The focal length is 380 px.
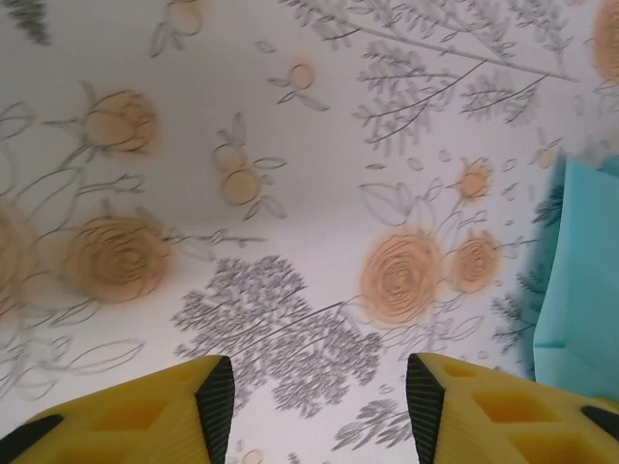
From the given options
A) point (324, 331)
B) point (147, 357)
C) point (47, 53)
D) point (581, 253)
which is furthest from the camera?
point (581, 253)

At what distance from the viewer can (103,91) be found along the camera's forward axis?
0.341 ft

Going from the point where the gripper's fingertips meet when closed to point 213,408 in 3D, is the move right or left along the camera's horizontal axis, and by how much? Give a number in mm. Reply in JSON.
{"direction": "left", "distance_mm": 23}

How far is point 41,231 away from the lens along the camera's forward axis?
0.338 ft

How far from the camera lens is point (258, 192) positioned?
0.416ft

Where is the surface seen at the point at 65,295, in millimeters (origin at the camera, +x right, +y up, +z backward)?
(-72, -18, -108)

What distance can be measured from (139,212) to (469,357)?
0.16 meters

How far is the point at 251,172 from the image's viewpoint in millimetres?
125

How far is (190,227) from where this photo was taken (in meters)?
0.12

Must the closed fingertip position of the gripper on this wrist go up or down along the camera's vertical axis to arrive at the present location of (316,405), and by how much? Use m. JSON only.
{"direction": "down", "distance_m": 0.035}

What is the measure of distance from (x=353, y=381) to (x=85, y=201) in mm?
119

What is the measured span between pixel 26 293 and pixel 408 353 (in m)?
0.14

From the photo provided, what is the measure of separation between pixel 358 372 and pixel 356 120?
10.1 cm

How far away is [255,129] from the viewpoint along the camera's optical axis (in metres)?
0.12

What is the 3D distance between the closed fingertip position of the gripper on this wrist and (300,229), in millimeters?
55

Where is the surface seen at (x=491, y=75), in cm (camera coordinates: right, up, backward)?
(7.7, 6.8, -16.1)

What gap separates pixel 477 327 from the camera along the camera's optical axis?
18.2cm

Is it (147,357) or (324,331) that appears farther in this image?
(324,331)

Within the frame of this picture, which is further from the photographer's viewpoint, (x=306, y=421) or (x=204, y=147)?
(x=306, y=421)

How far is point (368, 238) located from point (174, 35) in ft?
0.31

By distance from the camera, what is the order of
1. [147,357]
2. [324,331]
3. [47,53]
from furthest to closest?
[324,331], [147,357], [47,53]

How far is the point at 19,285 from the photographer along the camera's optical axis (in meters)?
0.10

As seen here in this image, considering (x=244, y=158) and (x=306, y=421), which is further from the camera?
(x=306, y=421)

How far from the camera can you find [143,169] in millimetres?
111

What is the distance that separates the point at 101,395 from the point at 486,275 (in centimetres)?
16.4

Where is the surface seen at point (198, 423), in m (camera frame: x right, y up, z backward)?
(-0.022, -0.036, -0.070)

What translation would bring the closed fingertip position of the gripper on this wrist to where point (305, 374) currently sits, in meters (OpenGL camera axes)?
(-0.005, -0.021, -0.052)
